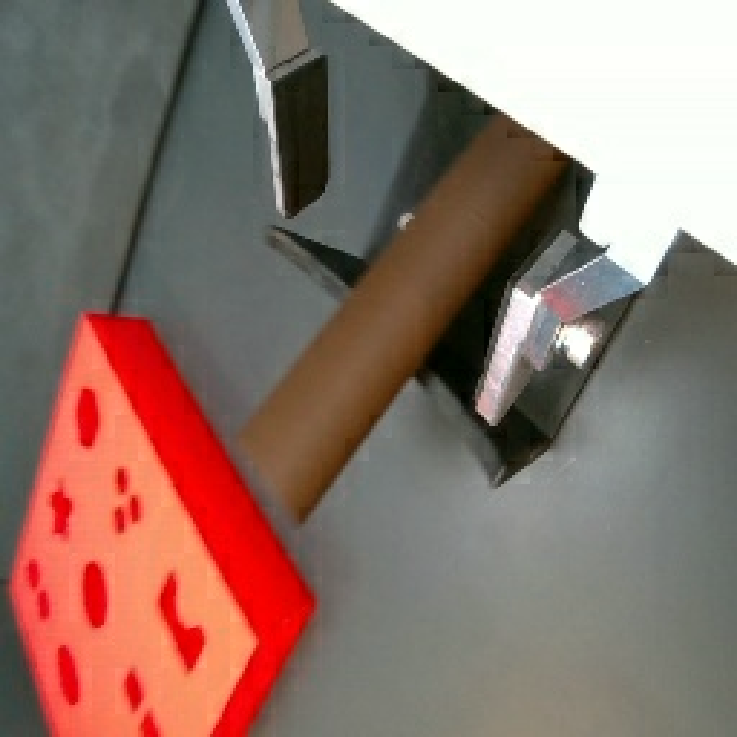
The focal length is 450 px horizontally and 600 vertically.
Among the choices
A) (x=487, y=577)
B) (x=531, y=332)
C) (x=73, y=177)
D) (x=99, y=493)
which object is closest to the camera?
(x=531, y=332)

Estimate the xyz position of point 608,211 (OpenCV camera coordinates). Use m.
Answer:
(0.050, -0.024, 0.090)

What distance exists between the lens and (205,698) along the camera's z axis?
0.250 metres

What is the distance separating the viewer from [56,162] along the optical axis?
345 millimetres

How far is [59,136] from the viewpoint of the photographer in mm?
339

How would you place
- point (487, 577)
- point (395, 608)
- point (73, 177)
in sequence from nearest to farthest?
point (487, 577), point (395, 608), point (73, 177)

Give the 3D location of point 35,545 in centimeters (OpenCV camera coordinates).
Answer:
(-27.2, 11.0, 37.5)

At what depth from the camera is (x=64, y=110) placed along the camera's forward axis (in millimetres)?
334

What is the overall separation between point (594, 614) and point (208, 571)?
193 mm

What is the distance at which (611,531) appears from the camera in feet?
0.604

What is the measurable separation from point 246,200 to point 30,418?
10.92 inches

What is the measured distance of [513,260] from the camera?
0.199m

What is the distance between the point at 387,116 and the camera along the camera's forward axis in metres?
0.244

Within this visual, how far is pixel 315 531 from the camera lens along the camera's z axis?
0.271m

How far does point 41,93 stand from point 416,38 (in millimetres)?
363

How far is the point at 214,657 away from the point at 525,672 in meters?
0.162

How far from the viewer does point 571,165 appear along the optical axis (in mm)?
185

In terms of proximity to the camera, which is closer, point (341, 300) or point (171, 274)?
point (341, 300)

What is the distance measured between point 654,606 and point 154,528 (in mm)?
264

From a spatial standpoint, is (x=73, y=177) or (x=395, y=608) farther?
(x=73, y=177)

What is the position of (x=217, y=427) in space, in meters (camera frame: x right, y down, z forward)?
(-0.102, 0.030, 0.321)

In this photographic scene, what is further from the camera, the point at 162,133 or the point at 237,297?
the point at 162,133

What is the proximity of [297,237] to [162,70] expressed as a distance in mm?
222
